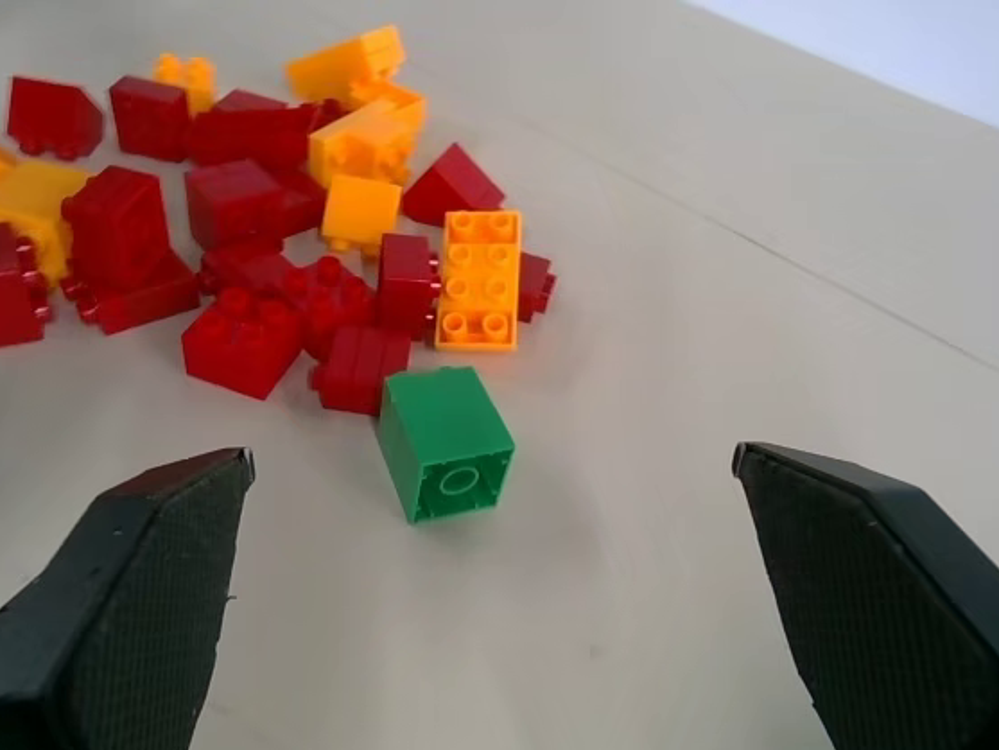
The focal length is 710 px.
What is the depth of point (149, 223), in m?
0.27
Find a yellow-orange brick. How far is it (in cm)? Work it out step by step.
Location: (483, 277)
Edges: (442, 277), (519, 282)
Span in the image = √((519 - 442)² + (282 - 277)²) = 77 px
Actual span ≈ 3.1 cm
Depth = focal length × actual span / span in the image = 710 × 3.1 / 77 = 28.6 cm
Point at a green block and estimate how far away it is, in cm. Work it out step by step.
Location: (445, 444)
Edges: (430, 371), (462, 514)
Span in the image = √((462 - 430)² + (514 - 371)²) = 147 px
Actual span ≈ 4.9 cm
Depth = focal length × actual span / span in the image = 710 × 4.9 / 147 = 23.7 cm
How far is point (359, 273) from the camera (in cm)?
31.8
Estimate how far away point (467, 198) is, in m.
0.34
